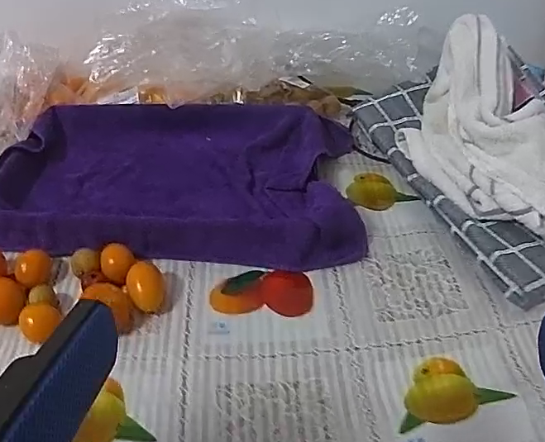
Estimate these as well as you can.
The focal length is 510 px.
**Question:** How much distance separates the camera from pixel column 300, row 45?
**Answer:** Roughly 0.560m from the viewpoint.

**Question:** How much distance separates the camera from pixel column 209, row 353?
**Answer:** Roughly 0.368m from the viewpoint.

**Question:** How much distance separates the camera from pixel column 288, row 381?
**Answer:** Roughly 0.348m from the viewpoint.

